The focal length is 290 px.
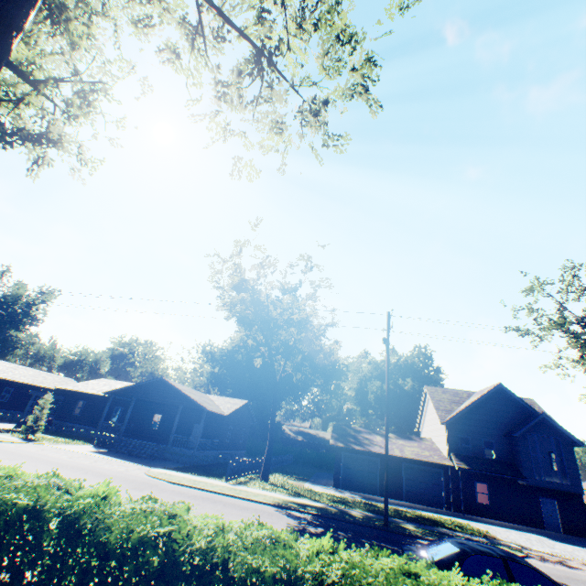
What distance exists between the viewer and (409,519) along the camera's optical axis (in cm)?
1797

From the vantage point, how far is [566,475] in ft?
82.2

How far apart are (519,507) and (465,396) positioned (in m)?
10.1

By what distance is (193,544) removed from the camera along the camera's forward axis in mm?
4594

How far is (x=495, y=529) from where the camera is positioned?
20.0 m

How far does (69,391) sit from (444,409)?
4254 centimetres

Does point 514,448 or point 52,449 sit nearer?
point 52,449

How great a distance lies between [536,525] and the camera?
23750 millimetres

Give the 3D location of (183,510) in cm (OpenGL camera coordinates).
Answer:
(-202, -401, -541)

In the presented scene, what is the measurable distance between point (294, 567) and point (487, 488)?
2973 cm

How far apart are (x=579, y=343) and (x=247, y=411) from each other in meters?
34.1

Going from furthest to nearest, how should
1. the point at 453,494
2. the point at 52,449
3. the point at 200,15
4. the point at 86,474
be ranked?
1. the point at 453,494
2. the point at 52,449
3. the point at 86,474
4. the point at 200,15

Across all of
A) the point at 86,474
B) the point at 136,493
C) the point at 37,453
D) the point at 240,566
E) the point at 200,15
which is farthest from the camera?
the point at 37,453

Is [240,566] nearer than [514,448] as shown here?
Yes

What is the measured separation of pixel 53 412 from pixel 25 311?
2224 inches

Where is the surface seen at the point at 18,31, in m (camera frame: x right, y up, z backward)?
(-5.43, 5.17, -5.80)

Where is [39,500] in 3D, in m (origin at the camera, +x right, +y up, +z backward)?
(-4.47, -3.66, -5.17)

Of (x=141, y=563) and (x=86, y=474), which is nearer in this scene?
(x=141, y=563)

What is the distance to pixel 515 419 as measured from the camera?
27.3 m

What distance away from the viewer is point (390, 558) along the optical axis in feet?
15.8

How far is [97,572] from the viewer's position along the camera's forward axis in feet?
15.2

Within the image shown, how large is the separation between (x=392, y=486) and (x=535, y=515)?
36.8ft

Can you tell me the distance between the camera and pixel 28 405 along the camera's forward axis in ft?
116
